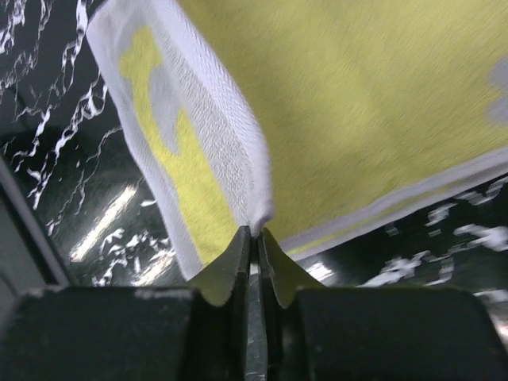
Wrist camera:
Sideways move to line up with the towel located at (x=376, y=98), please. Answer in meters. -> 0.068 meters right.
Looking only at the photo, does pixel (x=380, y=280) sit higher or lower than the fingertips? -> Lower.
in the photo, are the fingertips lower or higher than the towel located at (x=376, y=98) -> Lower.
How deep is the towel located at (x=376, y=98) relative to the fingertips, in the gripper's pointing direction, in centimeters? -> About 6.9 centimeters.
